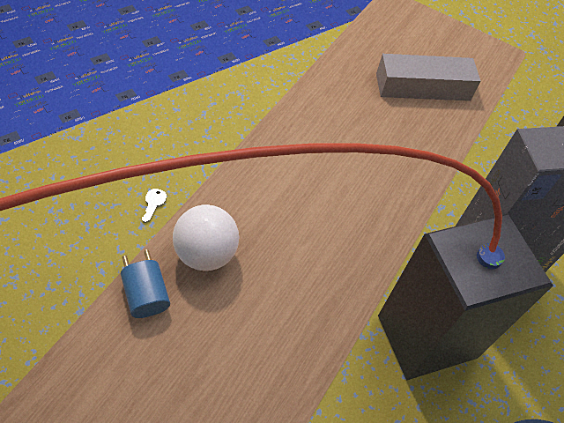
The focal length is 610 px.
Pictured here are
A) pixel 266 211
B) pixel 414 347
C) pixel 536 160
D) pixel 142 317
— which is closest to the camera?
pixel 536 160

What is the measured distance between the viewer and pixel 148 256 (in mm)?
522

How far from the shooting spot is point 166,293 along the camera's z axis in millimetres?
503

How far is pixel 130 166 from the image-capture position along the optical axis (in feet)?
0.807

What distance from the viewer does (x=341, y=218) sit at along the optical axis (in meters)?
0.584

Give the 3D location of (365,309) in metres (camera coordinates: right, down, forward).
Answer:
(0.073, 0.086, 0.532)

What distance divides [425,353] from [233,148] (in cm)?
28.4

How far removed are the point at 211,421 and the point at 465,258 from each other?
0.227 meters

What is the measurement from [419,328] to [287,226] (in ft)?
0.554

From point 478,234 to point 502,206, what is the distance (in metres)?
0.053

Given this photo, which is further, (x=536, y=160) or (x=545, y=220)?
(x=545, y=220)

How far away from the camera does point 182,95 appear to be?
25.67 inches

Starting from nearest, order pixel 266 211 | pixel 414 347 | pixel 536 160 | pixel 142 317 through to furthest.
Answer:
1. pixel 536 160
2. pixel 414 347
3. pixel 142 317
4. pixel 266 211

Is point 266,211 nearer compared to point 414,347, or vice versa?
point 414,347

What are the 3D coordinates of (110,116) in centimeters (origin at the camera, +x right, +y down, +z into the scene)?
(-17.6, -9.7, 62.5)

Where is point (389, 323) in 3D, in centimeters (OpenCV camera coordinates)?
(9.0, 9.4, 50.7)

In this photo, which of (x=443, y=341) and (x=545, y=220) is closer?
(x=443, y=341)

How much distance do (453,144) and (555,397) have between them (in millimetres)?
274

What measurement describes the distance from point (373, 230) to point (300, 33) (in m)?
1.450

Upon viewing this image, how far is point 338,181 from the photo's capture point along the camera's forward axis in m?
0.609

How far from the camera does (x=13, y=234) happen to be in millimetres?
536

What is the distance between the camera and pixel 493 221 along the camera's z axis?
427 mm

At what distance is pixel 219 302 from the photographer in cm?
52.1
